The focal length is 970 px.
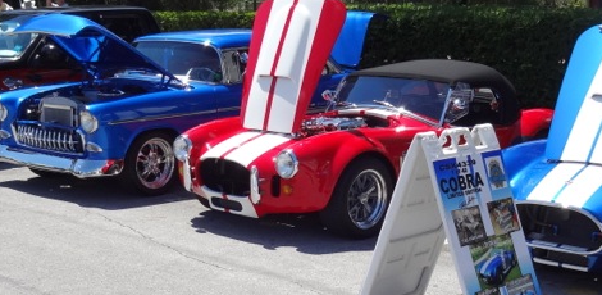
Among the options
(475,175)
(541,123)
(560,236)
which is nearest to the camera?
(475,175)

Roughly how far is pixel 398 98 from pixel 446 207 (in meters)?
3.58

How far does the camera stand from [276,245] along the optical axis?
7.40m

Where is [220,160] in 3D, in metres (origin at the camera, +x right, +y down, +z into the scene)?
(-0.64, 0.11, 7.77)

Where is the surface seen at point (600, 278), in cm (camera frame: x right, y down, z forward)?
(201, 88, 654)

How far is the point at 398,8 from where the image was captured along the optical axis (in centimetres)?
1427

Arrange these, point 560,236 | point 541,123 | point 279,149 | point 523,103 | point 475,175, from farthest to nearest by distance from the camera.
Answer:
point 523,103 → point 541,123 → point 279,149 → point 560,236 → point 475,175

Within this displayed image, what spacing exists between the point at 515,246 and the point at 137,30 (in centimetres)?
939

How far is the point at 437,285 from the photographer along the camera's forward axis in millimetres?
6332

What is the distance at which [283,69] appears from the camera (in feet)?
27.4

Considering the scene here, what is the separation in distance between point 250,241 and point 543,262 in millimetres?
2360

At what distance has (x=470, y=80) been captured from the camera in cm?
837

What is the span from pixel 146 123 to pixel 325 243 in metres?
2.43

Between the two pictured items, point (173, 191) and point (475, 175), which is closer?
point (475, 175)

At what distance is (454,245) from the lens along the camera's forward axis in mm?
4910

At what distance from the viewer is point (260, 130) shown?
26.8 feet

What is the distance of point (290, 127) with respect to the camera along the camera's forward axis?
8.01 metres

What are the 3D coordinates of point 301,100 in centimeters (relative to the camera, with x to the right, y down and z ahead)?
(1, -39, 810)

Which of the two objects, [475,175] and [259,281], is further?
[259,281]

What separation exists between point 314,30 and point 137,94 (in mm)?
2200

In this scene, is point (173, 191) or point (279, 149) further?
point (173, 191)

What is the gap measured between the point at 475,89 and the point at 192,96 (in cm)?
274

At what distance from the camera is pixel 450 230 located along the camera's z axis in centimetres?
492
